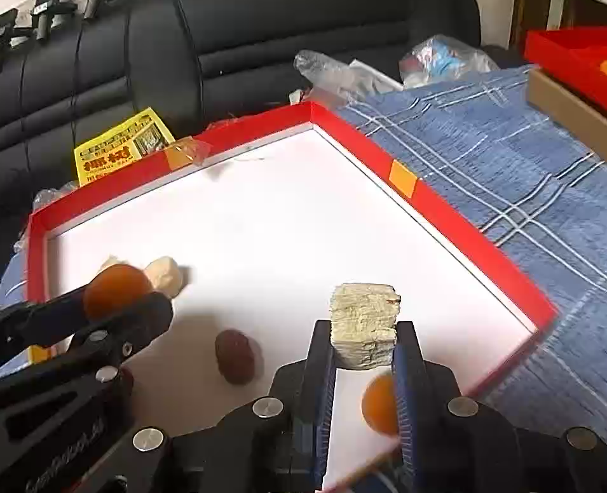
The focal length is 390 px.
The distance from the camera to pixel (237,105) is 98.9 cm.
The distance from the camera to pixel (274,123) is 32.1 cm.
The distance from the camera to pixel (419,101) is 36.7 cm.
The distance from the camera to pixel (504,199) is 26.6 cm.
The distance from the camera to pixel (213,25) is 92.3 cm.
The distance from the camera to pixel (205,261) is 24.6 cm.
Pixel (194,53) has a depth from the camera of 94.4 cm.
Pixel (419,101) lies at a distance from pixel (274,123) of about 15.5 cm.
